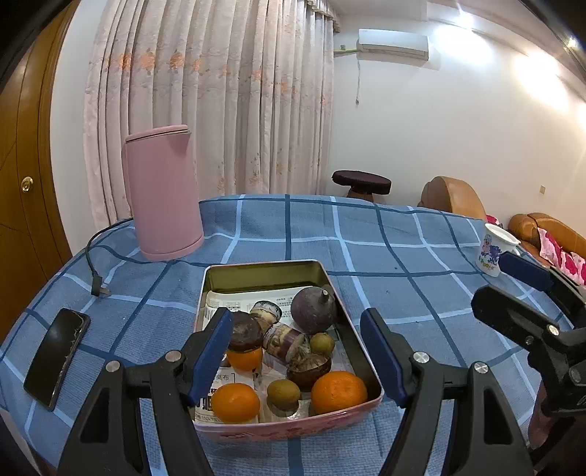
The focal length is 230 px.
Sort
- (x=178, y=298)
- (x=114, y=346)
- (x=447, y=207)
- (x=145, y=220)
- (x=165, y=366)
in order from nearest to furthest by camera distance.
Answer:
(x=165, y=366) → (x=114, y=346) → (x=178, y=298) → (x=145, y=220) → (x=447, y=207)

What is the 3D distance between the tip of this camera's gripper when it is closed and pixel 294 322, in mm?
137

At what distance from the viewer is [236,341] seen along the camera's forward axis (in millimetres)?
174

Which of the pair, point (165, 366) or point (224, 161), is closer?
point (165, 366)

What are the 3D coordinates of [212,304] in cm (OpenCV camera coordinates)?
(-10.5, 6.6, 26.5)

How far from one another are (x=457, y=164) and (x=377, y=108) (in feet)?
3.658

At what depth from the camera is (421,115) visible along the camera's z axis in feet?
6.097

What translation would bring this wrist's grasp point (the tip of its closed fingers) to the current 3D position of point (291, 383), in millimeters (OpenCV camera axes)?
(-3, 75, 36)

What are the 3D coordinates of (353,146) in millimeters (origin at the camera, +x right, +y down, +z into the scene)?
(691, -1252, 2398)

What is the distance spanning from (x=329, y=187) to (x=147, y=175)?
8.224ft

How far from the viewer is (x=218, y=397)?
0.461ft

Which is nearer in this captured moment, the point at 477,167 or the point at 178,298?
the point at 178,298

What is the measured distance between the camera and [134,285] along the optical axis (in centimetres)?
28.0

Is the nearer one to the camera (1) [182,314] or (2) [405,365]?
(2) [405,365]

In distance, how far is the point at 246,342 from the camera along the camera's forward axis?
17.5 cm

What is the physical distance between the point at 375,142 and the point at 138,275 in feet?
8.671

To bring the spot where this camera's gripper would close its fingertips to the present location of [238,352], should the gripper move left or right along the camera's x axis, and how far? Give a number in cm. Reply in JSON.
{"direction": "left", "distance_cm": 4.9}

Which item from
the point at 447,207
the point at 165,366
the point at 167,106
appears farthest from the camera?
the point at 447,207

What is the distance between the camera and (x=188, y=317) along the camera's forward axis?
0.246 meters

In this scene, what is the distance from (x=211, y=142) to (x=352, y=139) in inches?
73.05

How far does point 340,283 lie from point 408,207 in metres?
0.327

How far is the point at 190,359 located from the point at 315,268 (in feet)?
0.769

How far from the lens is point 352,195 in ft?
7.103

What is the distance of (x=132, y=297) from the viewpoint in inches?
10.17

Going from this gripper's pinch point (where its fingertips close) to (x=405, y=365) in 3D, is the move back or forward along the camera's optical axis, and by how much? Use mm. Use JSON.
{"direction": "back", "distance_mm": 63}

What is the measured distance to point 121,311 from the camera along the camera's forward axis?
23.2cm

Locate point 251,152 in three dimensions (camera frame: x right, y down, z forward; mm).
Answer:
(-285, -651, 1348)
